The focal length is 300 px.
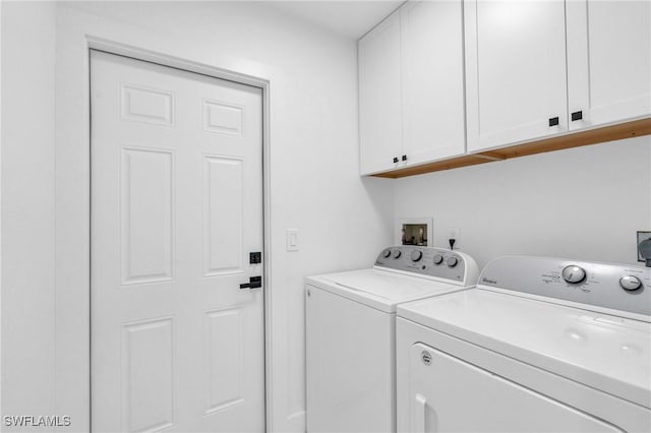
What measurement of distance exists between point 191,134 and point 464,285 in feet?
5.06

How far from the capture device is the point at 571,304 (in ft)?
3.51

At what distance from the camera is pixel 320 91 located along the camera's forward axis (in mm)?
1867

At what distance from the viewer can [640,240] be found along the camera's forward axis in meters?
1.11

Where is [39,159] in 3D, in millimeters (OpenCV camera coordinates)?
(-865, -174, 902)

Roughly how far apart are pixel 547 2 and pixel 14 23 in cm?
161

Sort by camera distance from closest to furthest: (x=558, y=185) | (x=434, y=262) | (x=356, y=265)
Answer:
(x=558, y=185) → (x=434, y=262) → (x=356, y=265)

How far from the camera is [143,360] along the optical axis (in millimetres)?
1432

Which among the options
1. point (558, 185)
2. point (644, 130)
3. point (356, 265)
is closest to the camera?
point (644, 130)

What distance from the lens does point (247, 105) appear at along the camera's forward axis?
171 cm

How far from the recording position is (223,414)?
1.58 metres

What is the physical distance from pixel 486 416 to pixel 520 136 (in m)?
0.99

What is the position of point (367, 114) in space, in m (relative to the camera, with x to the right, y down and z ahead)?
(0.27, -0.66, 1.94)

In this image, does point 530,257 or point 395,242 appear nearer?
point 530,257

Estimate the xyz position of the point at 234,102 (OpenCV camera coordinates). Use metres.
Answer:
(-0.51, -0.64, 1.67)

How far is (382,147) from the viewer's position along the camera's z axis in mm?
1825

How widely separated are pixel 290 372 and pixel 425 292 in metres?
0.95

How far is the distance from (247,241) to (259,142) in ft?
1.88

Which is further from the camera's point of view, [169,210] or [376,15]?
[376,15]

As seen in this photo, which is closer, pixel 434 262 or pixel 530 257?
pixel 530 257

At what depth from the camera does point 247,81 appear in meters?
1.67

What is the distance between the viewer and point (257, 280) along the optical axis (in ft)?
5.60

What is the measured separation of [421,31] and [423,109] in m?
0.41
